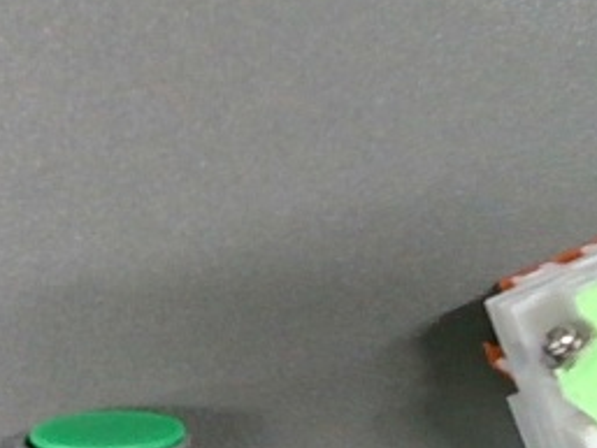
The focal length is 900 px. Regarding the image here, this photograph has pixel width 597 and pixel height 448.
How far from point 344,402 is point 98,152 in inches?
2.39

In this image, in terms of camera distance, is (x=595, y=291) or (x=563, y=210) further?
(x=563, y=210)

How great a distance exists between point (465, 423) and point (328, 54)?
0.069m

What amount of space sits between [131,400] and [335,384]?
0.117 ft

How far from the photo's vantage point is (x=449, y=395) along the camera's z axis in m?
0.161

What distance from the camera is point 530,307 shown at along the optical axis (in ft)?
0.467

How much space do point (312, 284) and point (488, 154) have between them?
3.8cm

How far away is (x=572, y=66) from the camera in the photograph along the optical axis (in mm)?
164

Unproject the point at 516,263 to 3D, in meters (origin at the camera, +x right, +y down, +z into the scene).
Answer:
(0.037, 0.007, 0.163)

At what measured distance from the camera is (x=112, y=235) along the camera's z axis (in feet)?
0.495

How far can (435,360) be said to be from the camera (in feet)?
0.528

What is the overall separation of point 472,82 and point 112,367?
0.257 ft

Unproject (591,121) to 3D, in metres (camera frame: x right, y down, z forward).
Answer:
(0.050, -0.017, 0.165)

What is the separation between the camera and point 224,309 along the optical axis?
154mm

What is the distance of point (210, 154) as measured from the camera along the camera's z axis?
154mm

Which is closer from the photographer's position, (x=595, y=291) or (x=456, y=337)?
(x=595, y=291)

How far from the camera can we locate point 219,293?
15.4 cm

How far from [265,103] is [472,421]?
2.62 inches

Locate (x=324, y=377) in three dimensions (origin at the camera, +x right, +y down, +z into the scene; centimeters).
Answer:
(0.4, 2.7, 15.7)

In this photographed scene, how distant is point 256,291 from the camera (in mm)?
155
